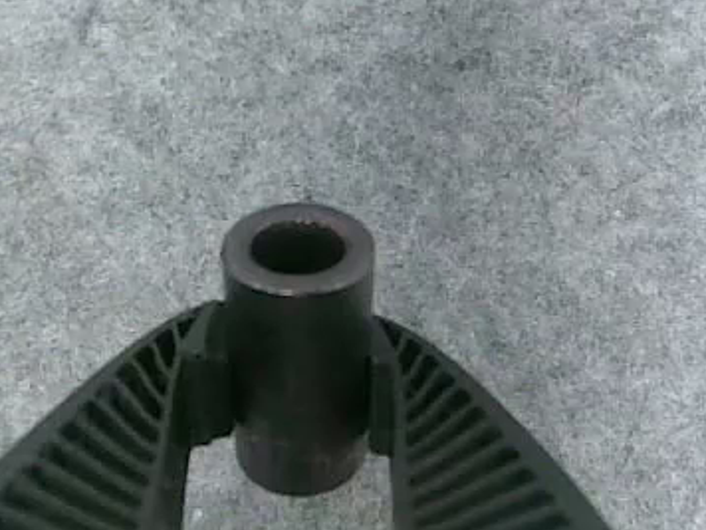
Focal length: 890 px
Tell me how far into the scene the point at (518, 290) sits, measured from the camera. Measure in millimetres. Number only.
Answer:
247
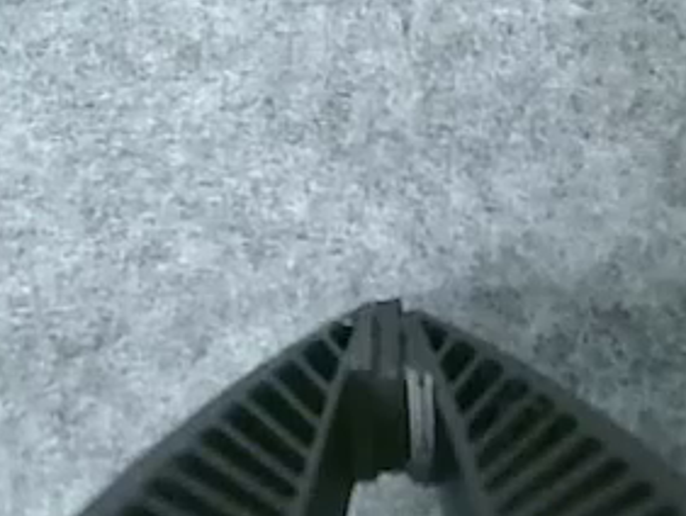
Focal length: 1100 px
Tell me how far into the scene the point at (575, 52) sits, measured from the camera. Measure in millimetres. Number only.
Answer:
174
